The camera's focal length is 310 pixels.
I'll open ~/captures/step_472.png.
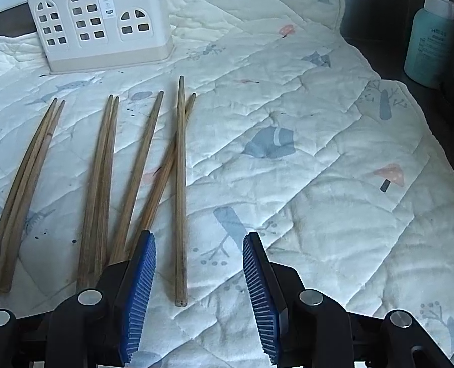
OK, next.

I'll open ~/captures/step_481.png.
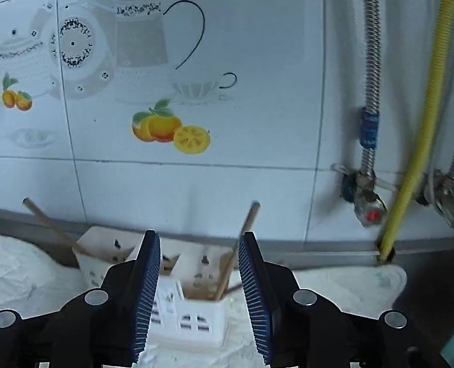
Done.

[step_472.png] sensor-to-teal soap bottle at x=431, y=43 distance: 29.5 centimetres
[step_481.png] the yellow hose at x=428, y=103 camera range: 28.0 centimetres
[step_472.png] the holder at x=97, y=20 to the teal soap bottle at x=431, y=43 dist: 42.7 centimetres
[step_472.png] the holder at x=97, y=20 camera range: 32.9 centimetres
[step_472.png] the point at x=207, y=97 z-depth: 30.7 centimetres
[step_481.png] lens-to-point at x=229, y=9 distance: 30.2 centimetres
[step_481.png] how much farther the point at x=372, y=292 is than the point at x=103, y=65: 6.5 centimetres
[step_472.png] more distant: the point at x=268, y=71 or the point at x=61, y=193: the point at x=268, y=71
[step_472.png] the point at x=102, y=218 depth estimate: 19.9 centimetres
